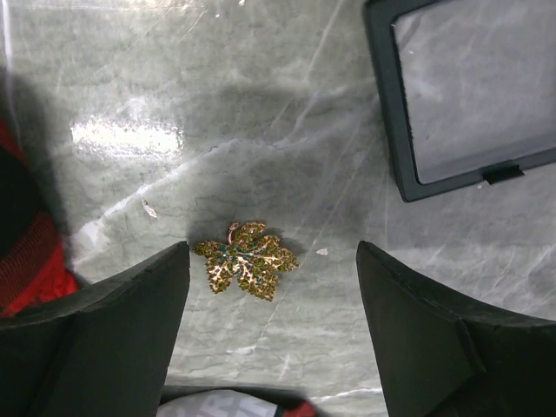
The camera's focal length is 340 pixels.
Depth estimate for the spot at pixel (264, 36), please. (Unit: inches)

Looks like 4.2 inches.

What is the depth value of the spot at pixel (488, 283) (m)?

0.165 metres from the camera.

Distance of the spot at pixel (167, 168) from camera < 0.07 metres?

no

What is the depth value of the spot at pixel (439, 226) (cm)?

14.6 centimetres.

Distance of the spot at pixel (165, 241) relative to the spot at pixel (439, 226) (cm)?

My estimate is 12.0 centimetres.

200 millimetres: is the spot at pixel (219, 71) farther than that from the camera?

no

